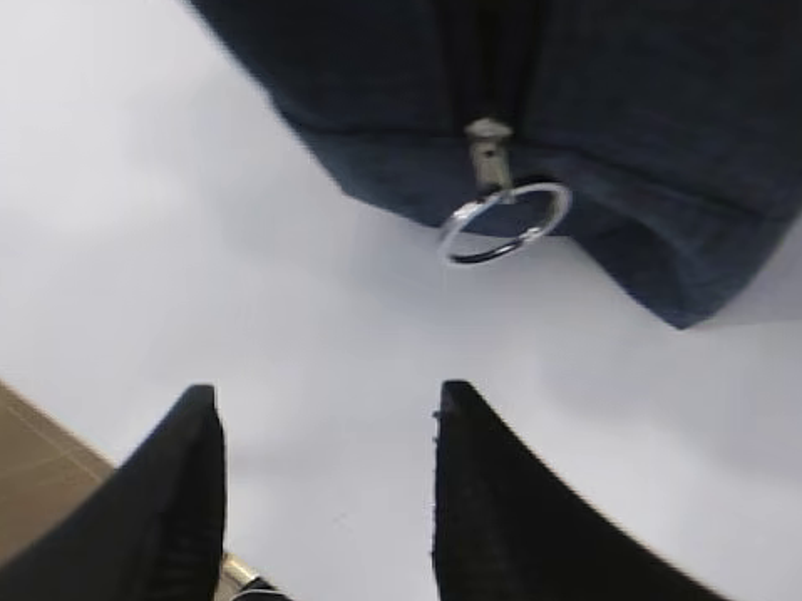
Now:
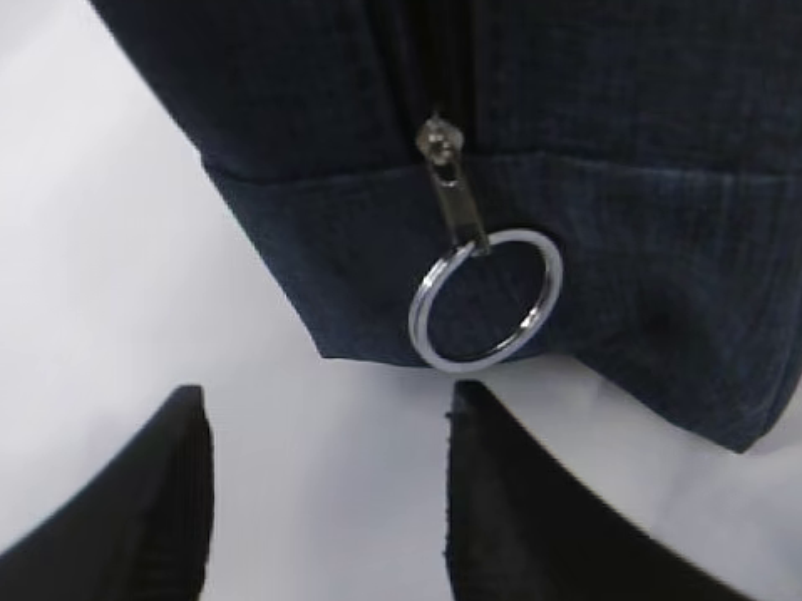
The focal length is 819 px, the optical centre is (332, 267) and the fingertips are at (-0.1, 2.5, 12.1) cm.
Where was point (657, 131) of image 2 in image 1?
[671, 169]
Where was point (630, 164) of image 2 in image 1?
[645, 179]
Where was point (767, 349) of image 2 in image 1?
[716, 294]
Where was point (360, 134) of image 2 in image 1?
[418, 115]
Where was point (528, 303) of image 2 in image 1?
[533, 220]
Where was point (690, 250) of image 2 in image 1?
[679, 236]
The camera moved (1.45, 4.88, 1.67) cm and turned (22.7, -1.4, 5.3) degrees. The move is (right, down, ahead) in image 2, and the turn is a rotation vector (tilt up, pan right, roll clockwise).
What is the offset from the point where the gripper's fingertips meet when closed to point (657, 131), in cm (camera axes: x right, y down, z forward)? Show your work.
Match in image 1: (671, 169)
Lens distortion: small
Corrected for the turn = (671, 169) rotated by (-22.7, 1.4, -5.3) degrees = (708, 466)
Parallax in y = 466 − 131 = 335 px
Pixels from centre = 466 − 267 = 199 px
Depth = (focal length × move down − pixels from centre × move ahead) / parallax = (819 × 4.88 − 199 × 1.67) / 335 = (3996.72 − 332.33) / 335 = 3664.39 / 335 = 10.9 cm
Right of the camera = (x − centre x) × depth / focal length = (657 − 332) × 10.9 / 819 = 4.3 cm
Down from the camera = (y − centre y) × depth / focal length = (131 − 267) × 10.9 / 819 = -1.8 cm
From the fingertips = (right, down, depth) − fingertips = (4.3, -1.8, 10.9) − (-0.1, 2.5, 12.1) = (4.4, -4.3, -1.2) cm
Between the fingers? no
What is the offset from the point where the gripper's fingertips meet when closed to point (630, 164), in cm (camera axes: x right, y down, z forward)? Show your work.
Match in image 1: (645, 179)
Lens distortion: small
Corrected for the turn = (645, 179) rotated by (-22.7, 1.4, -5.3) degrees = (684, 479)
Parallax in y = 479 − 164 = 315 px
Pixels from centre = 479 − 267 = 212 px
Depth = (focal length × move down − pixels from centre × move ahead) / parallax = (819 × 4.88 − 212 × 1.67) / 315 = (3996.72 − 354.04) / 315 = 3642.68 / 315 = 11.6 cm
Right of the camera = (x − centre x) × depth / focal length = (630 − 332) × 11.6 / 819 = 4.2 cm
Down from the camera = (y − centre y) × depth / focal length = (164 − 267) × 11.6 / 819 = -1.5 cm
From the fingertips = (right, down, depth) − fingertips = (4.2, -1.5, 11.6) − (-0.1, 2.5, 12.1) = (4.3, -4.0, -0.5) cm
Between the fingers? no
